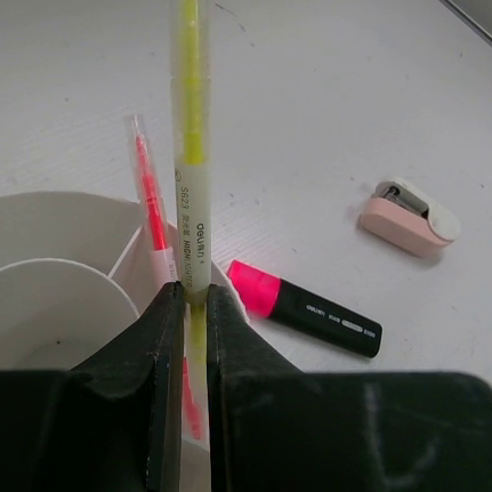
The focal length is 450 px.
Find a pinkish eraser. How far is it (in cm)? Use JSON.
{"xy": [408, 216], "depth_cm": 31.2}
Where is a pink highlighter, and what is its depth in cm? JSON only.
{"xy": [303, 308], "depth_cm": 27.2}
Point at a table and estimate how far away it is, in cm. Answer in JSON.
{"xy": [21, 78], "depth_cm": 32.4}
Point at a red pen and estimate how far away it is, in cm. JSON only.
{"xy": [150, 200], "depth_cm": 17.8}
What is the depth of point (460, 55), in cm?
46.4
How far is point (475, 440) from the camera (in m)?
0.031
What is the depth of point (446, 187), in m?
0.370
